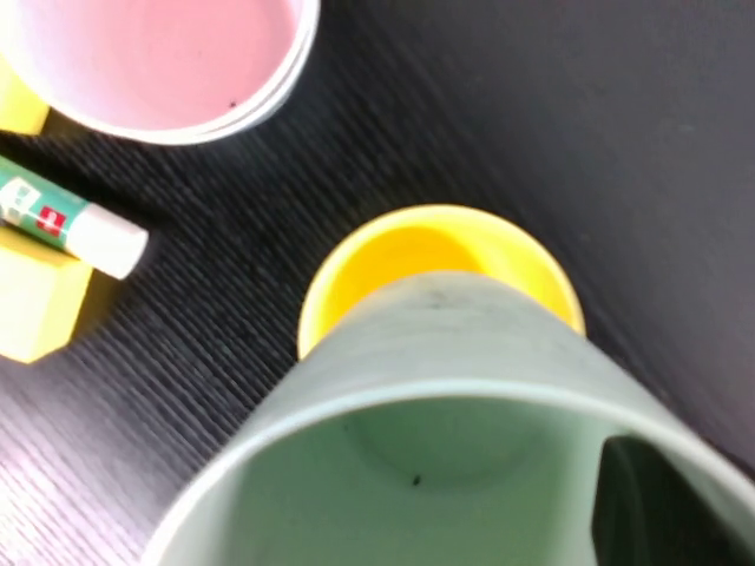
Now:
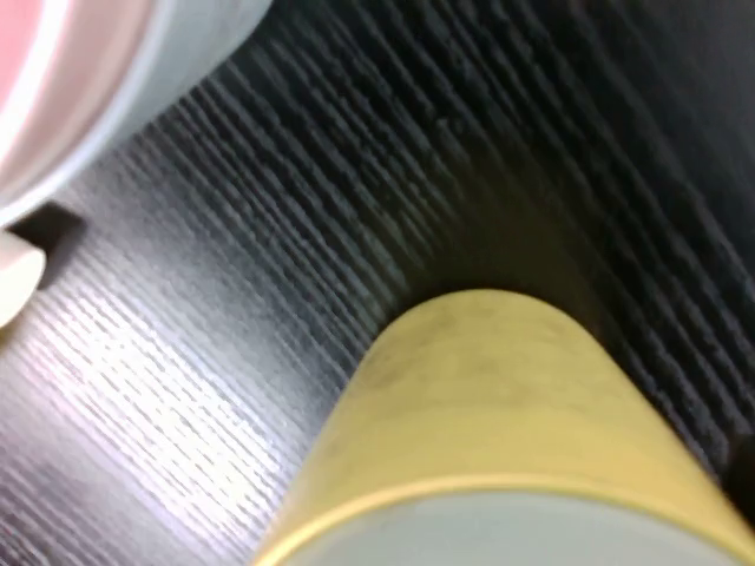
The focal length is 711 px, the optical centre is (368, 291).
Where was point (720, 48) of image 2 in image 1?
[535, 117]
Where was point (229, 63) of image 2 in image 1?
[264, 126]
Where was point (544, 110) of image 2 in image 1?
[445, 152]
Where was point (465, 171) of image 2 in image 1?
[403, 188]
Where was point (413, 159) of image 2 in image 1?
[372, 181]
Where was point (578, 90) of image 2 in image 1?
[463, 140]
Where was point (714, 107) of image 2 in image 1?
[536, 149]
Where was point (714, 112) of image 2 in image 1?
[536, 152]
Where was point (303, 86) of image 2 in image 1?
[307, 140]
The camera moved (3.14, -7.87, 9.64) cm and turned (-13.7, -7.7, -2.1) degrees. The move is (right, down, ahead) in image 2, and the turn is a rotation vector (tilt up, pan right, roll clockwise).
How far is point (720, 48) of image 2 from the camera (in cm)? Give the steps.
Same point in image 1: (535, 117)
Lens distortion: small
With the camera's turn undone = (535, 117) rotated by (13.7, 7.7, 2.1) degrees = (673, -82)
Parallax in y = -82 - 48 = -130 px
Pixels from centre = -82 - 291 = -373 px
Depth = (focal length * move down - pixels from centre * move ahead) / parallax = (711 * (-7.87) - (-373) * 9.64) / (-130) = (-5595.57 - (-3595.72)) / (-130) = -1999.85 / (-130) = 15.4 cm
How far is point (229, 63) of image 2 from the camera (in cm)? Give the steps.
Same point in image 1: (264, 126)
Lens distortion: small
With the camera's turn undone = (264, 126) rotated by (13.7, 7.7, 2.1) degrees = (366, -67)
Parallax in x = 366 - 229 = 137 px
Pixels from centre = 366 - 368 = -2 px
Depth = (focal length * move right - pixels from centre * move ahead) / parallax = (711 * 3.14 - (-2) * 9.64) / 137 = (2232.54 - (-19.28)) / 137 = 2251.82 / 137 = 16.4 cm
